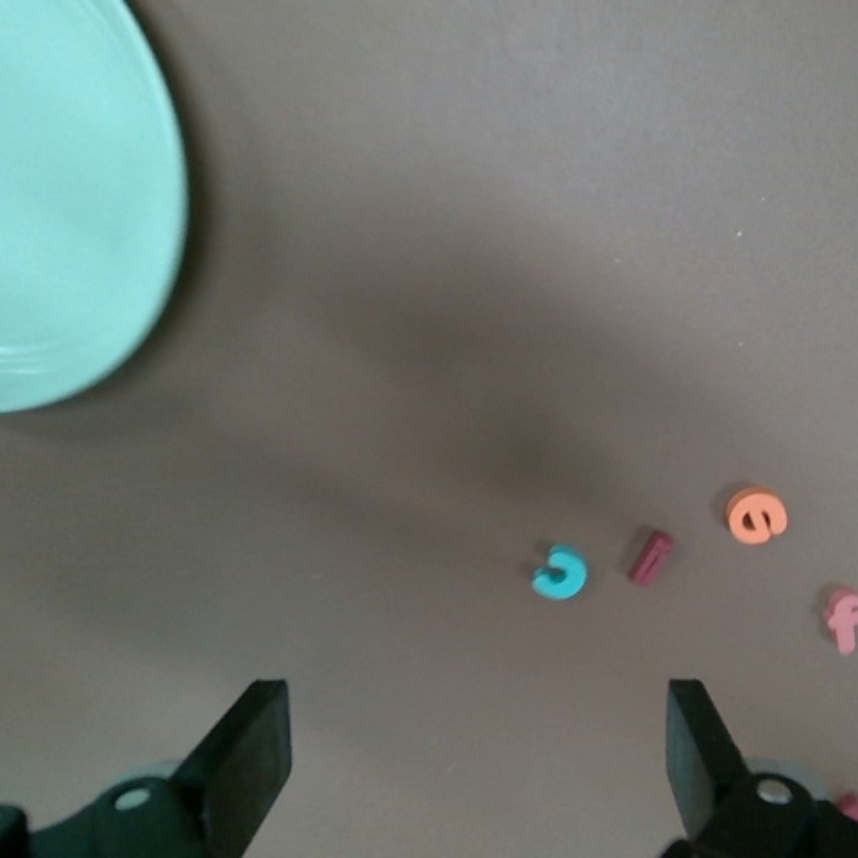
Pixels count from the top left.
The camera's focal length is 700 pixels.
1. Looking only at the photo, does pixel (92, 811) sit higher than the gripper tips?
nope
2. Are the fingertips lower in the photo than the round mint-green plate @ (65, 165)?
yep
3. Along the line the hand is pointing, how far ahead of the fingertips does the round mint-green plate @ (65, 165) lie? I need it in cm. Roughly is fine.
11 centimeters
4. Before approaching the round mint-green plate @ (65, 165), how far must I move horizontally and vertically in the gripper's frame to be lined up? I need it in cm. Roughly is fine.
16 centimeters to the left, then 16 centimeters up
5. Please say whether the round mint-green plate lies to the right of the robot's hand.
nope
